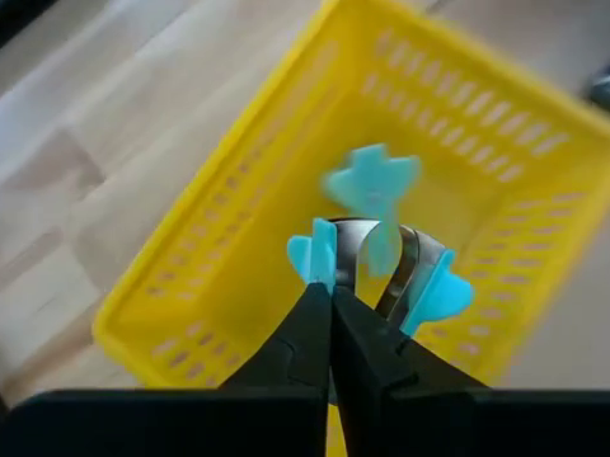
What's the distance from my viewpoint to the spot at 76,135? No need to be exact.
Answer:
10 inches
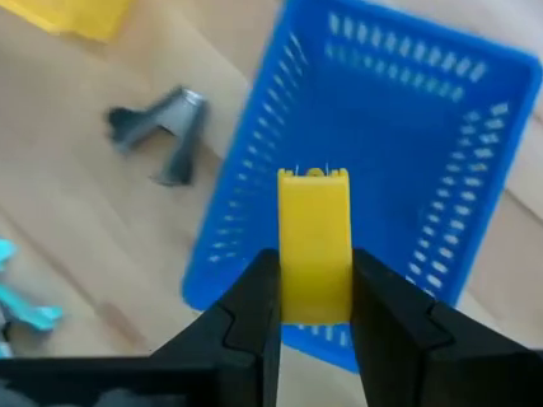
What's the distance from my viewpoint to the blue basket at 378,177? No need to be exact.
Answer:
9 inches
